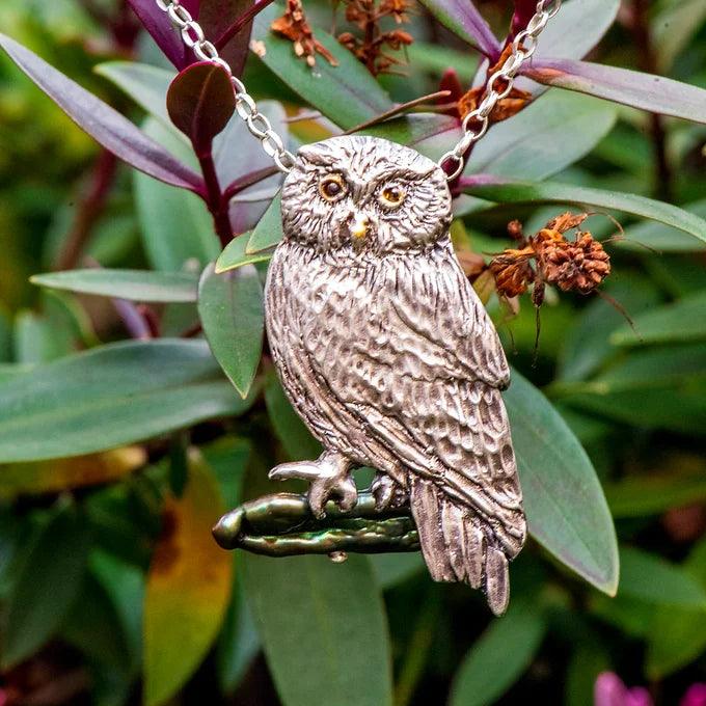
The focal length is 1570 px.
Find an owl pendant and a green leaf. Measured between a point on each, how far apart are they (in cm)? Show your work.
Owl pendant: pixel (395, 356), depth ≈ 16.0 cm
Green leaf: pixel (562, 488), depth ≈ 17.1 cm
Offset across the image ≈ 2.3 cm
Depth offset = 17.1 - 16.0 = 1.1 cm
Total distance = √(offset across the image² + depth offset²) = √(2.3² + 1.1²) = 2.5 cm
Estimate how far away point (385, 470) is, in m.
0.161
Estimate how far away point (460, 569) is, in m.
0.160
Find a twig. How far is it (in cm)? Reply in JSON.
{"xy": [315, 534], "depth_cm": 16.4}
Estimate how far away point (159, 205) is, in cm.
22.4
